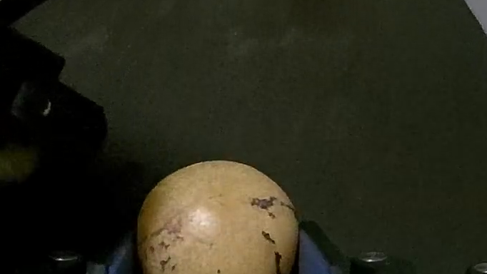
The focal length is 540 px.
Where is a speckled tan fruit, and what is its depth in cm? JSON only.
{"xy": [218, 228], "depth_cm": 12.6}
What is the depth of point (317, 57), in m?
0.247
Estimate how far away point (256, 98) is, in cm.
22.5
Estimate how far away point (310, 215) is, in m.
0.185
